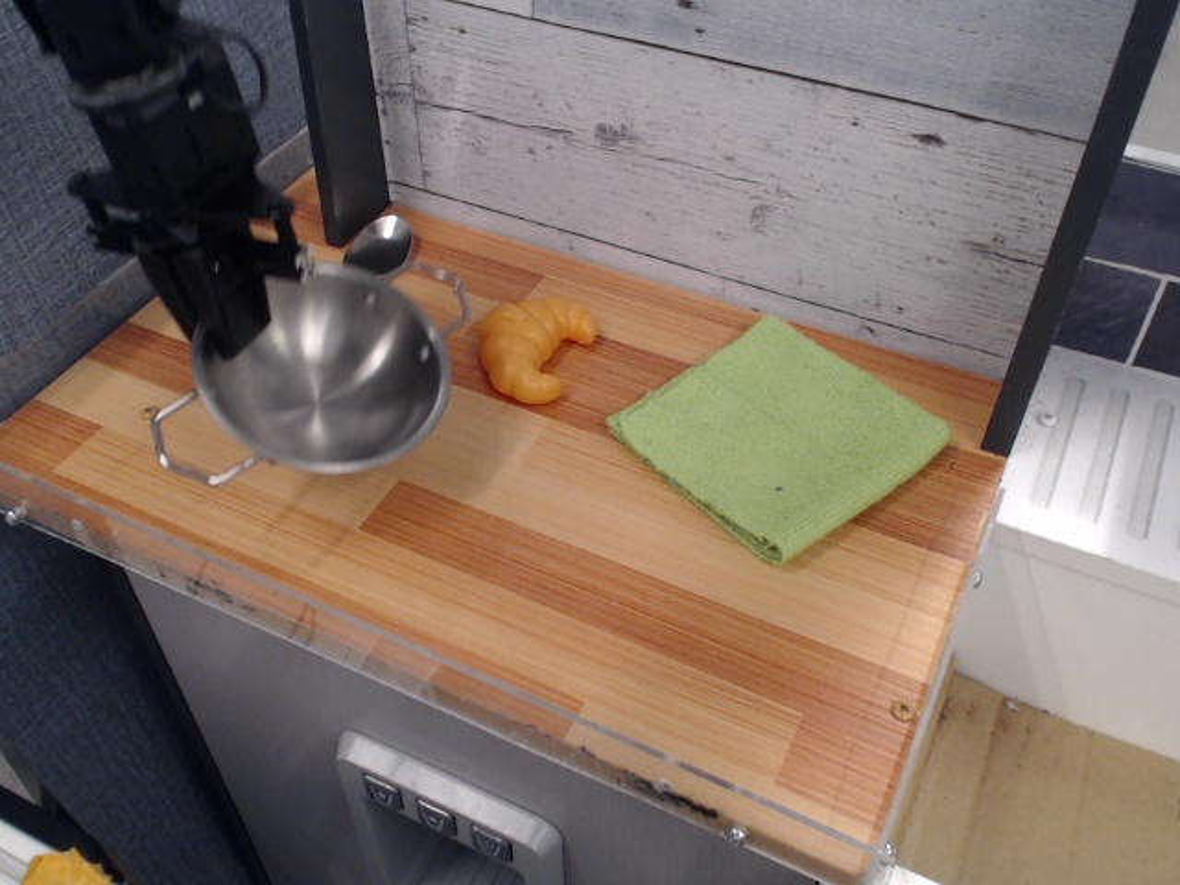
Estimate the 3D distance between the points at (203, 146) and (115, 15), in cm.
5.3
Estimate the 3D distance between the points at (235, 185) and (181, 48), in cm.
4.9
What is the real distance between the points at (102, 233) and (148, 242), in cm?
3.5
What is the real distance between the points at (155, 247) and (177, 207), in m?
0.03
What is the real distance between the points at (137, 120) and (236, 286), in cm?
6.8
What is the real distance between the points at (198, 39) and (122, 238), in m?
0.08
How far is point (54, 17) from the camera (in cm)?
35.2
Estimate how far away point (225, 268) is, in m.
0.41
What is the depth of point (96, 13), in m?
0.35
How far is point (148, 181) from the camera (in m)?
0.39
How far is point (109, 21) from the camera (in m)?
0.36
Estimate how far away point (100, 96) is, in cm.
36.2
